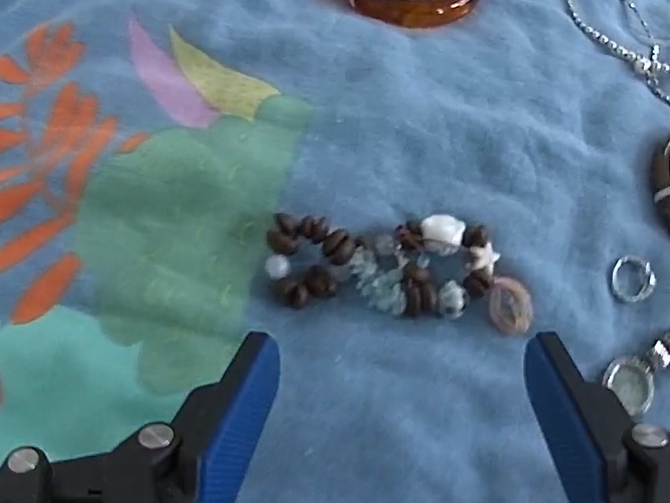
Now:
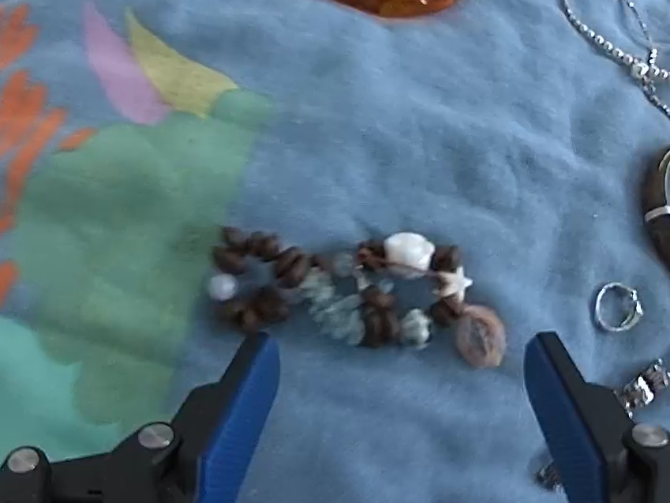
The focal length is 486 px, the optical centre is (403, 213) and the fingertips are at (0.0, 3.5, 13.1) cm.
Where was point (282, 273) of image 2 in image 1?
[331, 252]
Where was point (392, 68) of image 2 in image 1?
[417, 72]
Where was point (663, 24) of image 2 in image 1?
[664, 21]
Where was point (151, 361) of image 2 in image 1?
[211, 336]
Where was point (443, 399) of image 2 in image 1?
[478, 362]
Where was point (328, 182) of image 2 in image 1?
[367, 173]
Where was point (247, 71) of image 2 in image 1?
[287, 79]
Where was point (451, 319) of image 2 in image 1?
[483, 289]
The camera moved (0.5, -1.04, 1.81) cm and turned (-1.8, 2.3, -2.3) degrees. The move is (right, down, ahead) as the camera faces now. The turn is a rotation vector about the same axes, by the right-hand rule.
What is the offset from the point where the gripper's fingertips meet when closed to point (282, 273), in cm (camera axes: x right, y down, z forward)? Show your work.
Same point in image 1: (331, 252)
Lens distortion: small
Without the rotation = (331, 252) rotated by (1.8, -2.3, 2.3) degrees = (310, 234)
Disparity in y = 234 - 273 = -39 px
Pixels from centre = 234 - 213 = 21 px
Depth = (focal length * move down - pixels from centre * move ahead) / disparity = (486 * (-1.04) - 21 * 1.81) / (-39) = (-505.44 - 38.01) / (-39) = -543.45 / (-39) = 13.9 cm
Right of the camera ~ -3.6 cm
Down from the camera ~ 1.8 cm
From the fingertips = (right, down, depth) - fingertips = (-3.6, 1.8, 13.9) - (0.0, 3.5, 13.1) = (-3.6, -1.7, 0.8) cm
If I closed now, would that point be between the fingertips? maybe
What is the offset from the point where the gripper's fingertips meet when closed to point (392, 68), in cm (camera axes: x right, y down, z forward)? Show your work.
Same point in image 1: (417, 72)
Lens distortion: too large to triangulate
Estimated depth ~ 18.2 cm
Right of the camera ~ -0.4 cm
Down from the camera ~ -5.6 cm
From the fingertips = (right, down, depth) - fingertips = (-0.4, -5.6, 18.2) - (0.0, 3.5, 13.1) = (-0.4, -9.1, 5.1) cm
If I closed now, would that point be between the fingertips? no
